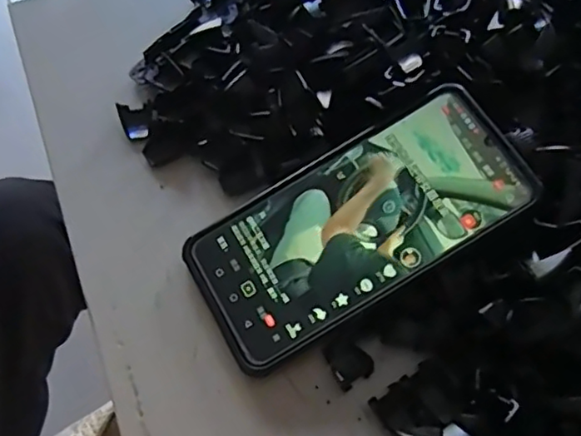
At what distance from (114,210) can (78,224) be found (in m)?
0.020

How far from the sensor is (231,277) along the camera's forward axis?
11.71 inches

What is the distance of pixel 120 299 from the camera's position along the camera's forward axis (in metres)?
0.302

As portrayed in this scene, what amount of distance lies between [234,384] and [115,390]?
5.7cm

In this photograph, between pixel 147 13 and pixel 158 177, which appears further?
pixel 147 13

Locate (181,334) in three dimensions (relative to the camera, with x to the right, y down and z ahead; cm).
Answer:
(-5.5, 5.9, 29.9)

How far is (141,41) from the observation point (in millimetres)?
365

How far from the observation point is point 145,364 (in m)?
0.292

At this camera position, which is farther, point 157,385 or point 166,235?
point 166,235

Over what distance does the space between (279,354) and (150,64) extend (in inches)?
7.56

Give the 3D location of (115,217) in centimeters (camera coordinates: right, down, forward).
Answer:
(-9.4, 0.0, 32.1)

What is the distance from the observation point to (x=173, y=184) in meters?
0.333

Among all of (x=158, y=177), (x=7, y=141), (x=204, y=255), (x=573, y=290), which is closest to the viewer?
(x=573, y=290)

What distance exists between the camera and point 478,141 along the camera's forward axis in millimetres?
300

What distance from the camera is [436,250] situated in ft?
0.944

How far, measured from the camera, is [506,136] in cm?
30.5

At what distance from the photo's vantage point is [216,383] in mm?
291

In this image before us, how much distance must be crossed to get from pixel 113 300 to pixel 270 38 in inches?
6.69

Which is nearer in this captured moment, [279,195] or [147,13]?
[279,195]

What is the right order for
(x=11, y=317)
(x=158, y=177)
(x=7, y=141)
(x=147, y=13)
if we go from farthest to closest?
(x=7, y=141)
(x=11, y=317)
(x=147, y=13)
(x=158, y=177)

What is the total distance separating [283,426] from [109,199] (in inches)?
5.93

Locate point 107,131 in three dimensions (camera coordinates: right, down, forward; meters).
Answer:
(-0.105, -0.049, 0.342)

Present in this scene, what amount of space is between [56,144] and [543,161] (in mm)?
262
